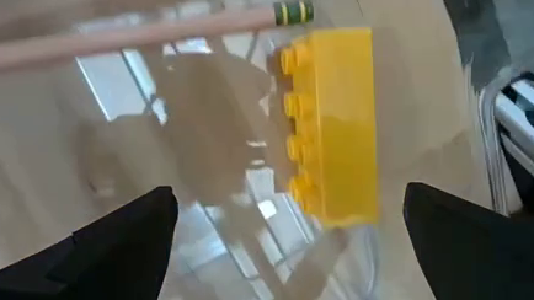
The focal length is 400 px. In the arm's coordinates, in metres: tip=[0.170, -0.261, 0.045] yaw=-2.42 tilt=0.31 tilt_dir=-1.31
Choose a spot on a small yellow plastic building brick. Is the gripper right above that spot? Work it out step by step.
Small yellow plastic building brick: at (335, 124)
Spot straight below the gripper: (263, 170)
Error right in the picture ≈ 0.021 m
Error up in the picture ≈ 0.020 m
Picture right, in the arm's axes = (cos(yaw), sin(yaw)) = (cos(-2.42), sin(-2.42)) = (-0.751, -0.661)
Picture up, in the arm's axes = (-sin(yaw), cos(yaw)) = (0.661, -0.751)
Move = error right · picture right + error up · picture up = 0.021 · (-0.751, -0.661) + 0.020 · (0.661, -0.751) = (-0.003, -0.029) m
Goal = tip + move = (0.170, -0.261) + (-0.003, -0.029) = (0.167, -0.290) m
Length of the move = √((-0.003)² + (-0.029)²) = 0.029 m
Lined up (within 0.02 m)? 0.029 ≥ 0.02, so no
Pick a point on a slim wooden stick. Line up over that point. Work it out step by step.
Slim wooden stick: at (64, 44)
Spot straight below the gripper: (263, 170)
Error right in the picture ≈ -0.075 m
Error up in the picture ≈ 0.050 m
Picture right, in the arm's axes = (cos(yaw), sin(yaw)) = (cos(-2.42), sin(-2.42)) = (-0.751, -0.661)
Picture up, in the arm's axes = (-sin(yaw), cos(yaw)) = (0.661, -0.751)
Move = error right · picture right + error up · picture up = -0.075 · (-0.751, -0.661) + 0.050 · (0.661, -0.751) = (0.089, 0.012) m
Goal = tip + move = (0.170, -0.261) + (0.089, 0.012) = (0.259, -0.249) m
Length of the move = √(0.089² + 0.012²) = 0.090 m
Already lined up (within 0.02 m)? 0.090 ≥ 0.02, so no
